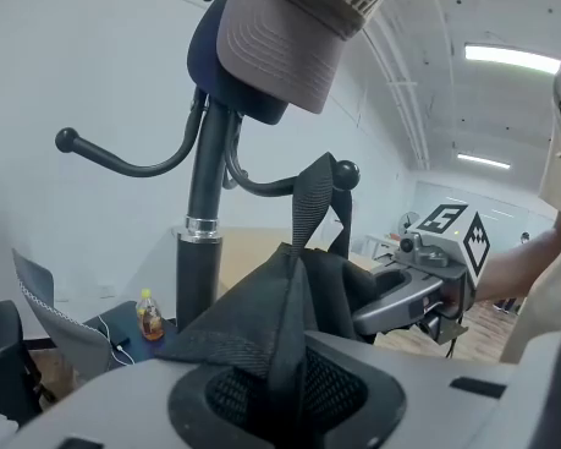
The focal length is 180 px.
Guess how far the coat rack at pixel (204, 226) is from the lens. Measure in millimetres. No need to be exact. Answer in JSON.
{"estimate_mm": 175}

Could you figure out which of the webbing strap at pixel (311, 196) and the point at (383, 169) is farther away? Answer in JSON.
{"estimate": "point at (383, 169)"}

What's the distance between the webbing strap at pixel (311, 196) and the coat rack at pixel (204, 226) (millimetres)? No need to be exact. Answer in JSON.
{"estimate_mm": 110}

